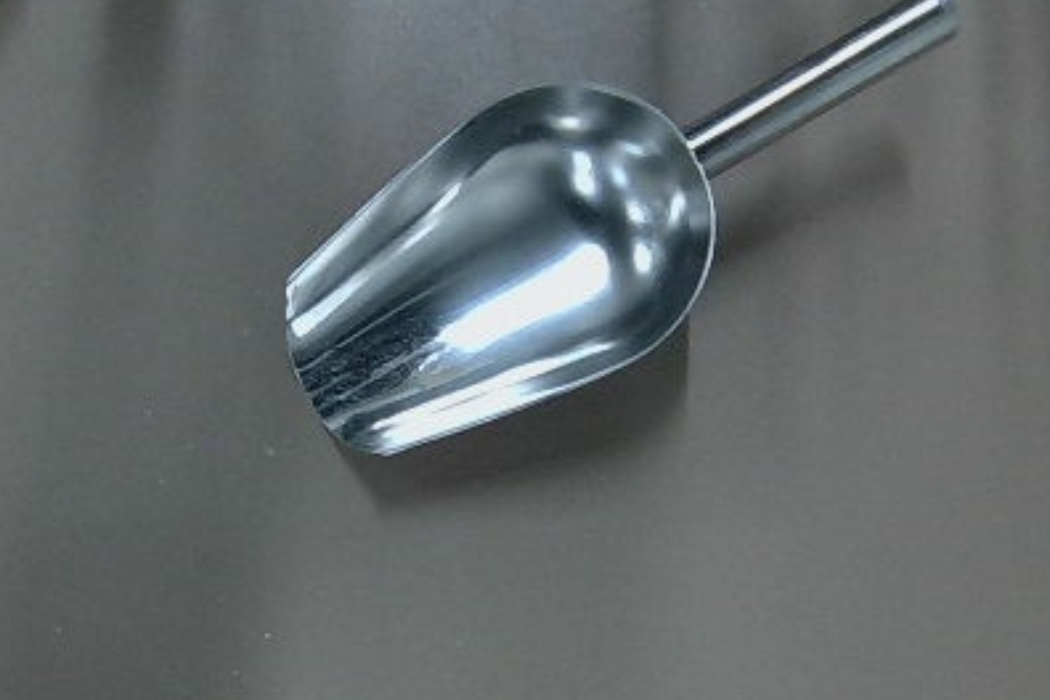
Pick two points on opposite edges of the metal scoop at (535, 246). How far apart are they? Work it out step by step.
Actual size ≈ 22.3 cm
Endpoints: (294, 367), (913, 57)
Apparent size = √((913 - 294)² + (367 - 57)²) = 692 px
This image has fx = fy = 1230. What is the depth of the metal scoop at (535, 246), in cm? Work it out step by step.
Depth = focal length × actual size / apparent size = 1230 × 22.3 / 692 = 39.6 cm
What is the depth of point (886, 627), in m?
0.41
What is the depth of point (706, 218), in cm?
38.4
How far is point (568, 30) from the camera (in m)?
0.44
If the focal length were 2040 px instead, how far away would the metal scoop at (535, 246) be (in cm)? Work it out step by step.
Depth = focal length × actual size / apparent size = 2040 × 22.3 / 692 = 65.7 cm
